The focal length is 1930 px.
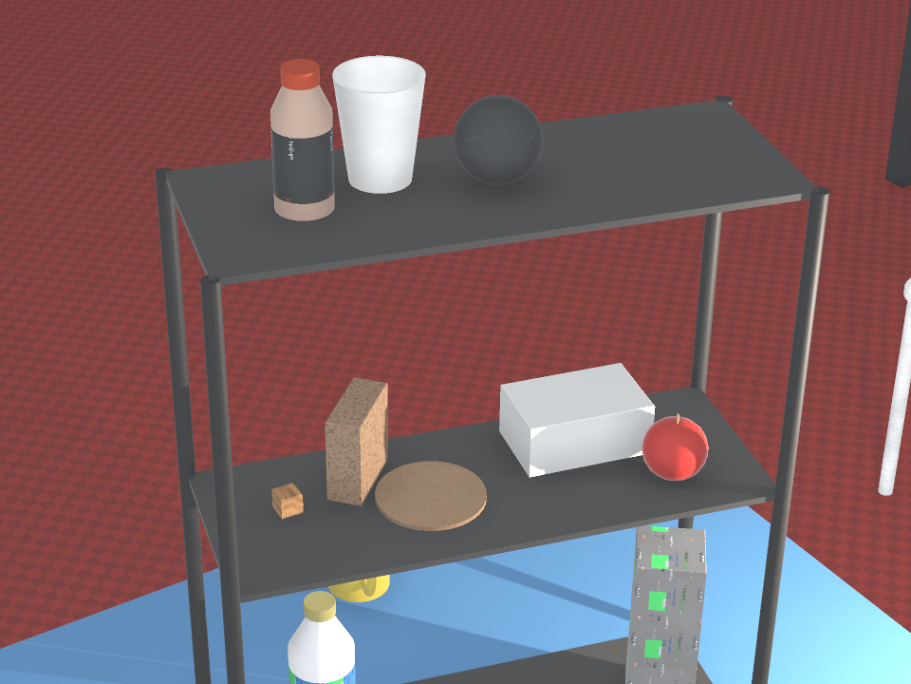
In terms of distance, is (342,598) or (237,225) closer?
(237,225)

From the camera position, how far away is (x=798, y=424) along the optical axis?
5.554 ft

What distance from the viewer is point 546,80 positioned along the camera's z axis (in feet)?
17.83

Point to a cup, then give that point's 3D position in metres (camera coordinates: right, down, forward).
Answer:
(379, 120), at (-0.060, -0.175, 1.523)

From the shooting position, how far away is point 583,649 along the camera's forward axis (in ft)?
6.62

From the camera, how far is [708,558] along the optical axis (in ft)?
7.09

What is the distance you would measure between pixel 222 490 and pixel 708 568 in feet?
2.56

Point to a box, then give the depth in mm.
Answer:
(574,419), 1742 mm

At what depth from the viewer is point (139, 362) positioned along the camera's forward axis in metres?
4.15

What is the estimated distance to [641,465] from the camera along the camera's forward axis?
1773 mm

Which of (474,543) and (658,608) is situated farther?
(658,608)

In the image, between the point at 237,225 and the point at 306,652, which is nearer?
the point at 237,225

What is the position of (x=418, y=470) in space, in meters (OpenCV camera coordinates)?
(-0.033, 0.117, 1.756)

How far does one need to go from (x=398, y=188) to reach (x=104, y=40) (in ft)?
13.97

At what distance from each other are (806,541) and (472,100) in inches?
81.43

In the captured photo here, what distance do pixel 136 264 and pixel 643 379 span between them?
1.25 metres

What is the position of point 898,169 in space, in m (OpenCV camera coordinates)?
(1.120, -0.436, 4.879)

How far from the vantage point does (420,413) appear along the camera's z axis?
4.00 metres

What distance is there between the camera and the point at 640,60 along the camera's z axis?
218.98 inches
